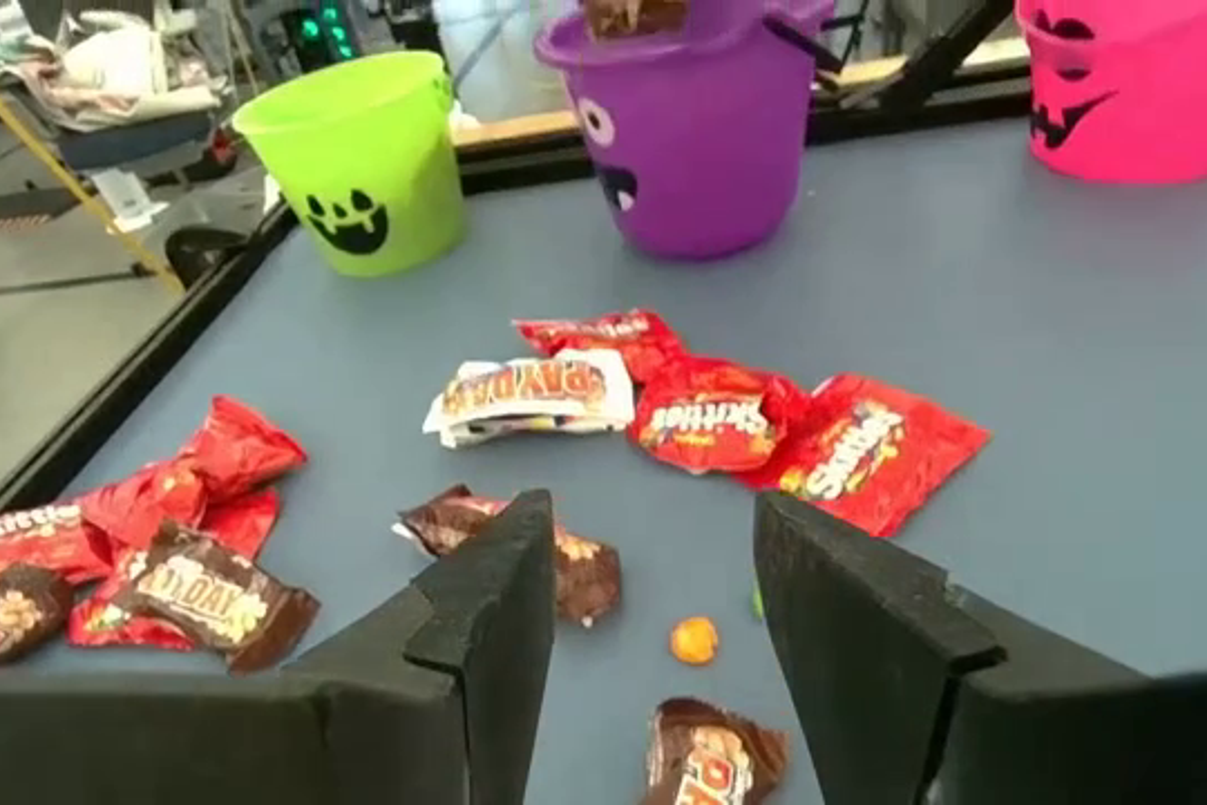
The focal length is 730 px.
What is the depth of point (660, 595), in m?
0.269
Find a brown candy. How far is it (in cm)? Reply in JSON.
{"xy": [30, 595], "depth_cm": 30.1}
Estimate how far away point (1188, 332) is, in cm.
31.9
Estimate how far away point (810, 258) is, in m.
0.424
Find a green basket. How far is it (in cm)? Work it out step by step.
Pixel: (343, 130)
Edge pixels: (283, 196), (451, 140)
Apparent span = √((451 - 283)² + (196 - 140)²) = 177 px
Real span ≈ 11.8 cm
Distance = focal length × real span / apparent span = 730 × 11.8 / 177 = 48.7 cm
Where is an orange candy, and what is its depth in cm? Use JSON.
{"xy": [696, 633], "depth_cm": 24.9}
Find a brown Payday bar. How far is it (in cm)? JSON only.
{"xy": [714, 756], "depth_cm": 20.0}
